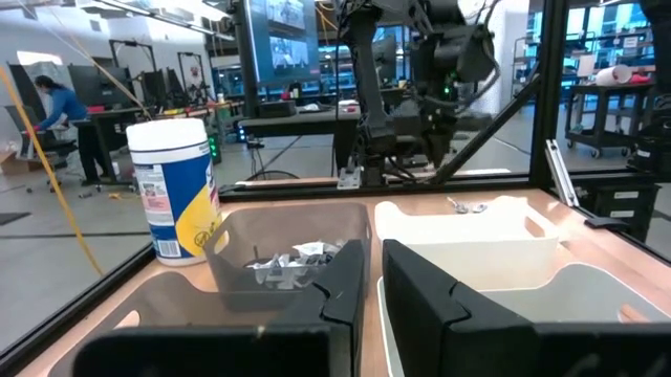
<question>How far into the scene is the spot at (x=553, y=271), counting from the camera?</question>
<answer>16.6 inches.</answer>
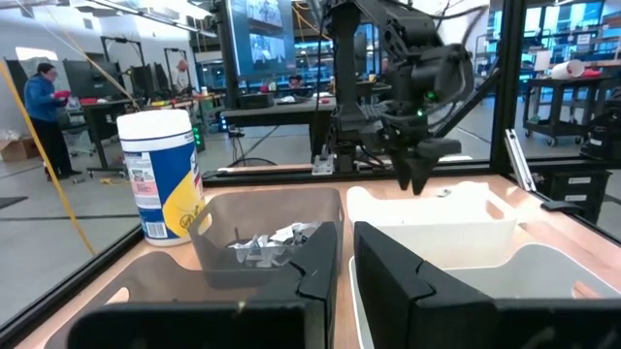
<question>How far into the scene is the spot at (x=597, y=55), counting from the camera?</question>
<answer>150.6 inches.</answer>
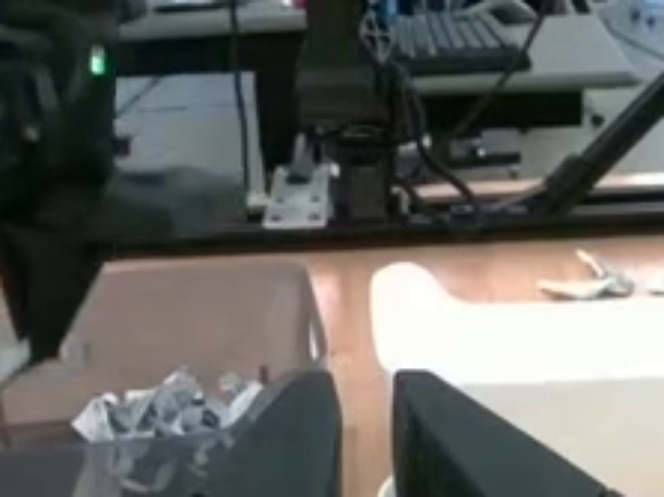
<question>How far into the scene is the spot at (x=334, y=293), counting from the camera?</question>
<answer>26.4 inches.</answer>
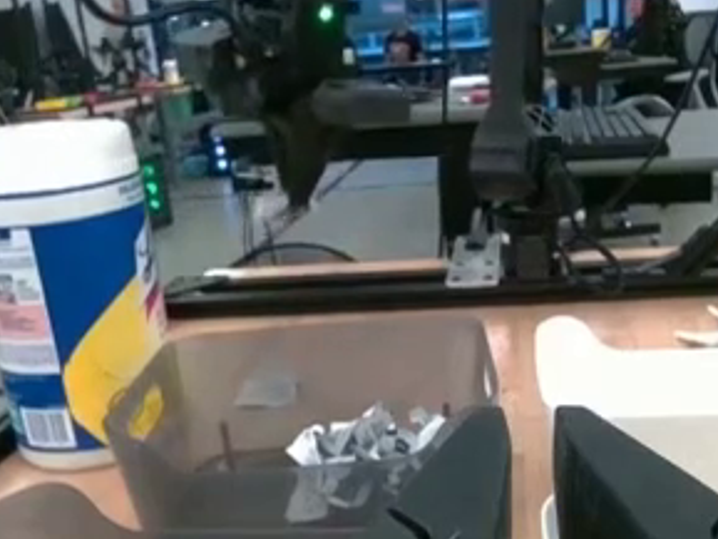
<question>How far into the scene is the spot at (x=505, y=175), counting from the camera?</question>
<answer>27.9 inches.</answer>
